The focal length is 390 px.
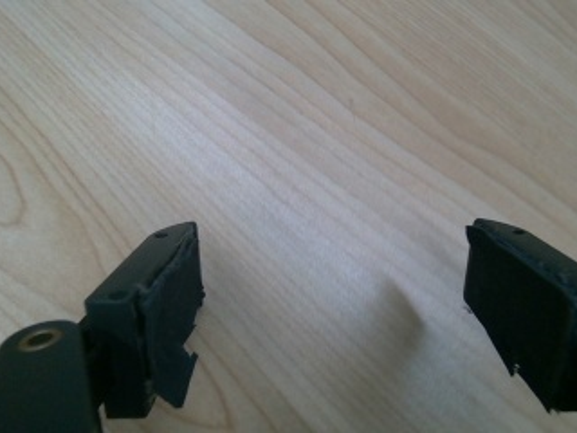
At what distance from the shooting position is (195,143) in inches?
4.91

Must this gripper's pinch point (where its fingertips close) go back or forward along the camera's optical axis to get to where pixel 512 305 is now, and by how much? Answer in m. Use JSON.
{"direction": "back", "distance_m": 0.037}

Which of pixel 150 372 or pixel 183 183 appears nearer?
pixel 150 372

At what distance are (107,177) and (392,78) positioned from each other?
0.351ft

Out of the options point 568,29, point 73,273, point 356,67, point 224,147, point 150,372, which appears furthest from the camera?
point 568,29

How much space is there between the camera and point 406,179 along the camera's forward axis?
0.13 meters

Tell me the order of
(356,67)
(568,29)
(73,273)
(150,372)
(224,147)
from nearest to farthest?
(150,372)
(73,273)
(224,147)
(356,67)
(568,29)

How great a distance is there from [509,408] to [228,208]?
0.10m

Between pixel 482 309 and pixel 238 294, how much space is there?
62mm

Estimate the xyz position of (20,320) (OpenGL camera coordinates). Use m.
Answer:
(-0.066, -0.026, -0.099)

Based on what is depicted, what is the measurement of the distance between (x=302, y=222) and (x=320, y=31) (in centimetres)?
8.1

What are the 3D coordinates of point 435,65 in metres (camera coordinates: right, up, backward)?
(0.059, 0.061, -0.156)

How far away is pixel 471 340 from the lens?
0.378ft

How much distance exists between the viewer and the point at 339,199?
126 millimetres

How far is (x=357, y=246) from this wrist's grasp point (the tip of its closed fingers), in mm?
13

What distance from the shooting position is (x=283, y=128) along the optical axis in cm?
13.2

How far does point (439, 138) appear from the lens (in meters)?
0.14

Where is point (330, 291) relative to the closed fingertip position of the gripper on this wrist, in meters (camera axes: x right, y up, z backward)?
(0.000, -0.015, -0.002)

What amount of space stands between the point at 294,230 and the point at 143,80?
0.07 metres

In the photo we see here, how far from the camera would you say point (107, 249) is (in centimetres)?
10.8

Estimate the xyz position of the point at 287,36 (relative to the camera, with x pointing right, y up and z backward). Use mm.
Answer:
(0, 68, -148)

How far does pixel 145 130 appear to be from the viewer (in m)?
0.12

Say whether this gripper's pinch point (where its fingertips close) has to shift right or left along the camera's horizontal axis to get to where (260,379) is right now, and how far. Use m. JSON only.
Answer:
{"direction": "left", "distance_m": 0.020}

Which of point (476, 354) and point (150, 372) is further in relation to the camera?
point (476, 354)

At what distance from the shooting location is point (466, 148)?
0.14 metres

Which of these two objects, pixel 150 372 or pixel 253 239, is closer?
pixel 150 372

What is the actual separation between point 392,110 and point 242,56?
58 mm
